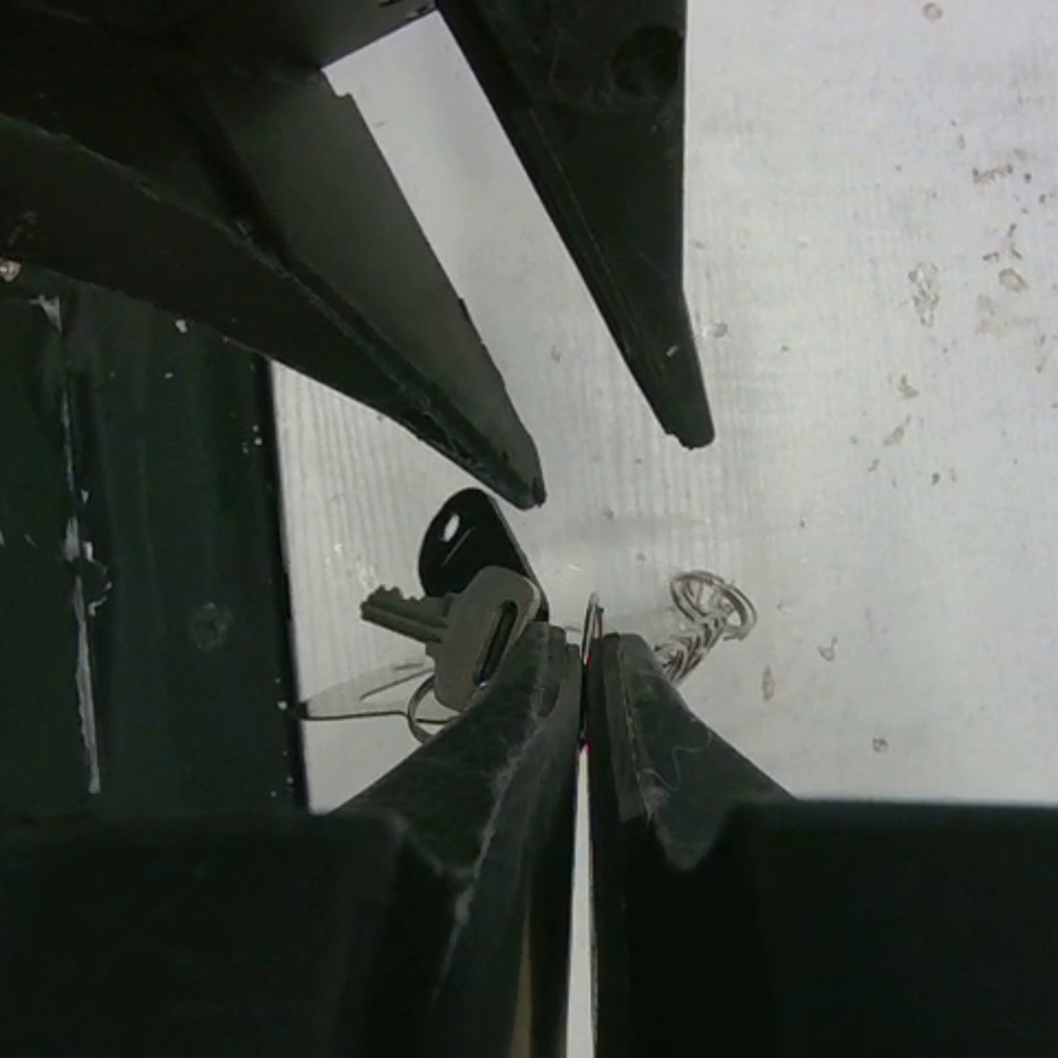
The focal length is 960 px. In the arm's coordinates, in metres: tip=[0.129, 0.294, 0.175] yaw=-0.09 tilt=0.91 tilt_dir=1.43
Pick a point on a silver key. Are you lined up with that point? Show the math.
Silver key: at (468, 627)
Going straight down, the gripper lands at: (555, 599)
Gap right in the image ≈ -0.018 m
Gap up in the image ≈ 0.002 m
Image right, in the arm's axes = (cos(yaw), sin(yaw)) = (cos(-0.09), sin(-0.09)) = (0.996, -0.090)
Image up, in the arm's axes = (-sin(yaw), cos(yaw)) = (0.090, 0.996)
Move = gap right × image right + gap up × image up = -0.018 × (0.996, -0.090) + 0.002 × (0.090, 0.996) = (-0.018, 0.004) m
Goal = tip + move = (0.129, 0.294) + (-0.018, 0.004) = (0.111, 0.298) m
Length of the move = √((-0.018)² + 0.004²) = 0.018 m
Lined up (within 0.02 m)? 0.018 < 0.02, so yes
